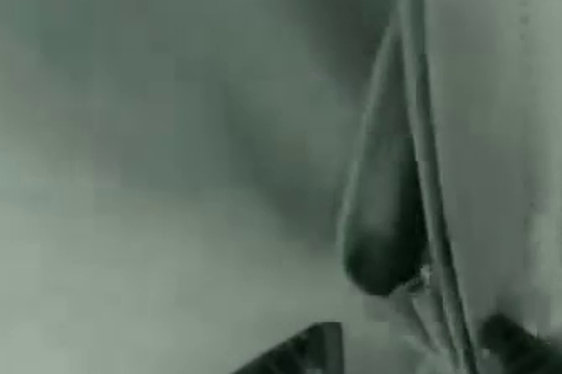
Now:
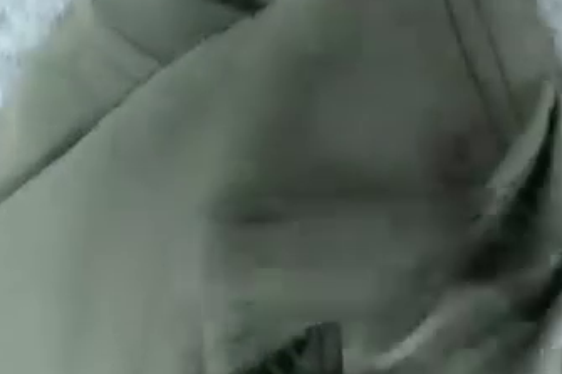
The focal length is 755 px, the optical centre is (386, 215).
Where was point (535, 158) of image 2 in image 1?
moved
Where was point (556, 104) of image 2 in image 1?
moved
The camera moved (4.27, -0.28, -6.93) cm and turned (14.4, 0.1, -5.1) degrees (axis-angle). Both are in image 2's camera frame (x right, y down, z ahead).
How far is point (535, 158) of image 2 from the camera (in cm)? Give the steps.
Match in image 1: it moved, so can't triangulate
Estimated depth ≈ 18.0 cm
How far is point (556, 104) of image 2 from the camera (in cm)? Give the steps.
Match in image 1: it moved, so can't triangulate
Estimated depth ≈ 18.5 cm
